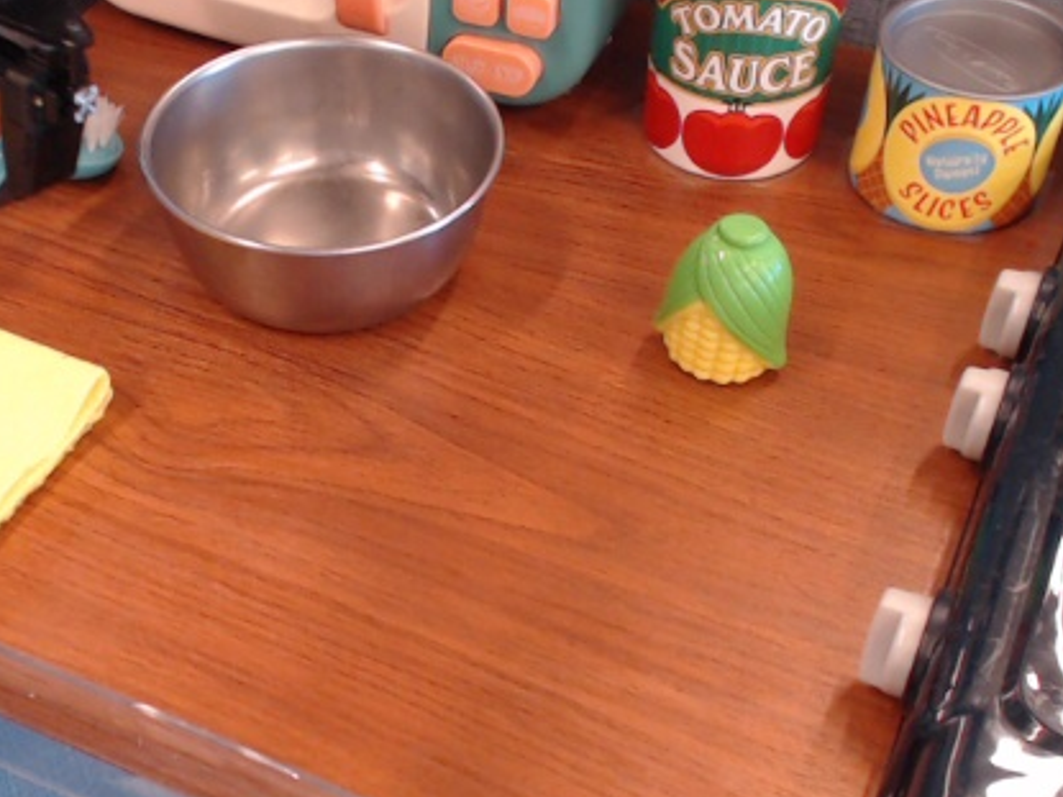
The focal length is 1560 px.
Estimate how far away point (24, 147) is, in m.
0.512
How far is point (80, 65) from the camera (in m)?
0.497
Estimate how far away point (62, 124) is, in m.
0.530
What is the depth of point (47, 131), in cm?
52.5
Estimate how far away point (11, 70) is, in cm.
51.1
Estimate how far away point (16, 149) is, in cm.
51.6
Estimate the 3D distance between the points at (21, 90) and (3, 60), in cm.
2.1
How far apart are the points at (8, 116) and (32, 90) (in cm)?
1.7
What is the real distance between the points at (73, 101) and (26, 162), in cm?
3.0
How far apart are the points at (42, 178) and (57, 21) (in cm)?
6.0
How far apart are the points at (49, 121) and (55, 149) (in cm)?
2.4
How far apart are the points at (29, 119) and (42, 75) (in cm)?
1.5
